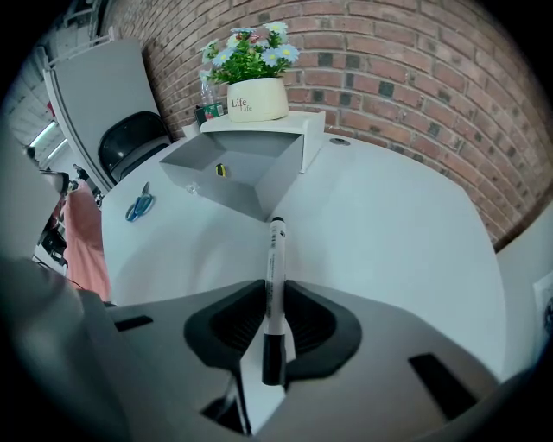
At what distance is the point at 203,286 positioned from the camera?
0.112 meters

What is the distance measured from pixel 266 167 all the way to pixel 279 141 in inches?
2.01

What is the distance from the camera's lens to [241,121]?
21.9cm

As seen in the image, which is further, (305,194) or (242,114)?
(242,114)

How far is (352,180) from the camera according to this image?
0.201 meters

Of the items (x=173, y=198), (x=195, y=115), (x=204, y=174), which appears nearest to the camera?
(x=204, y=174)

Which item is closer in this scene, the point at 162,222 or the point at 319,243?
the point at 319,243

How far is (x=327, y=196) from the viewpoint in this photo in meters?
0.179

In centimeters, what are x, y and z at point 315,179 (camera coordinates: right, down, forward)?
(6.3, -6.5, 20.6)

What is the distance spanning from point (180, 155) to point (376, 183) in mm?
384

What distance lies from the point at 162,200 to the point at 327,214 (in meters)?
0.292

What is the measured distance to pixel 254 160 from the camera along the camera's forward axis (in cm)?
24.1

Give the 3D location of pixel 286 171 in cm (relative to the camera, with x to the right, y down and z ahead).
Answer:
(1.1, -5.9, 15.9)

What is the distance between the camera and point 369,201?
0.169 m

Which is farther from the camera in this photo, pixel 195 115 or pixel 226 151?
pixel 195 115

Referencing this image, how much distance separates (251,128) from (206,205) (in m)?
0.147

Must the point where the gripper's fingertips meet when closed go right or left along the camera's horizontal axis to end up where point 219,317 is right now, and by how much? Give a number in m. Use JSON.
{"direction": "left", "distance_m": 0.020}

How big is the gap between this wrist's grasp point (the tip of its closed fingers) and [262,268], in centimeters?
1.8

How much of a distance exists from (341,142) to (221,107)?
1.285 feet

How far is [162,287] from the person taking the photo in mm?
108

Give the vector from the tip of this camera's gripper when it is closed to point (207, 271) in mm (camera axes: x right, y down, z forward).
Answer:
(-66, 2, 15)

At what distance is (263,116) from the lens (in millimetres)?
203

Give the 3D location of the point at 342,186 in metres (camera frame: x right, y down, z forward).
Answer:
(0.103, -0.050, 0.191)

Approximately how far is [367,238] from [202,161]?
1.109 ft

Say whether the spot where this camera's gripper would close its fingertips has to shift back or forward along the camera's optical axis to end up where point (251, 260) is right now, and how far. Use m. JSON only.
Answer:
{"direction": "forward", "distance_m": 0.021}

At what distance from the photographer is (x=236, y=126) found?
208mm

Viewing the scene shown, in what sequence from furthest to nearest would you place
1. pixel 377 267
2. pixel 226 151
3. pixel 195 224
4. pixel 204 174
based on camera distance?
pixel 226 151, pixel 195 224, pixel 204 174, pixel 377 267
